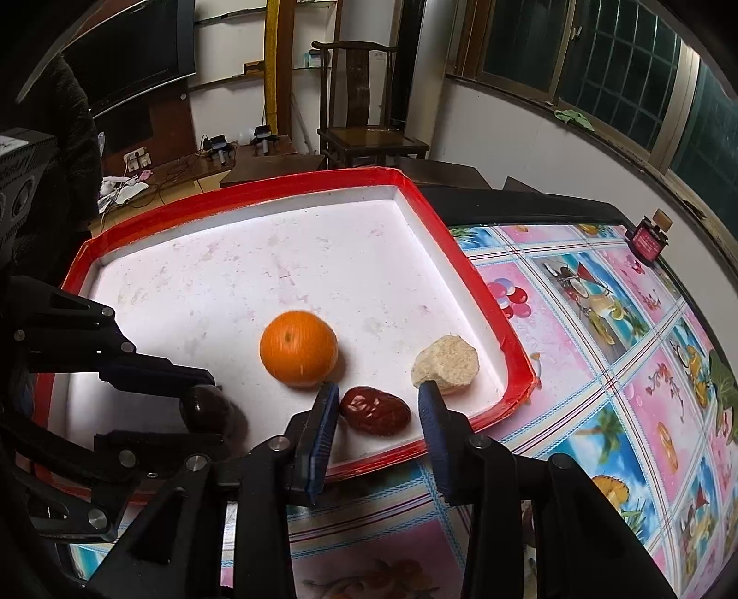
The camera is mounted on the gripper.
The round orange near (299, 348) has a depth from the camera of 11.7 cm.
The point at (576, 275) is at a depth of 23.5 cm.
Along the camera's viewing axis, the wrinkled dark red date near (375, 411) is 11.7 cm out.
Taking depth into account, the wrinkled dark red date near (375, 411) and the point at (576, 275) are 24.9 cm apart.
